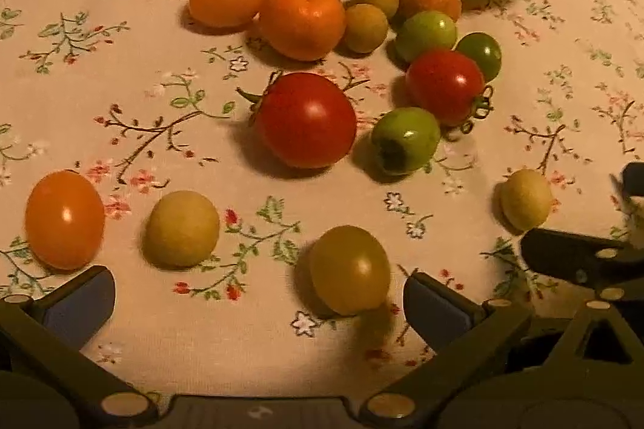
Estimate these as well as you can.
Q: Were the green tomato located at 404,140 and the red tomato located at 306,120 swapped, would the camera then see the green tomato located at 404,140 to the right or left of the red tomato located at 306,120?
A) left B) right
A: A
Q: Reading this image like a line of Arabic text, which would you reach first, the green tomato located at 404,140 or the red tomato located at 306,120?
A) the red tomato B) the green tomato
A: B
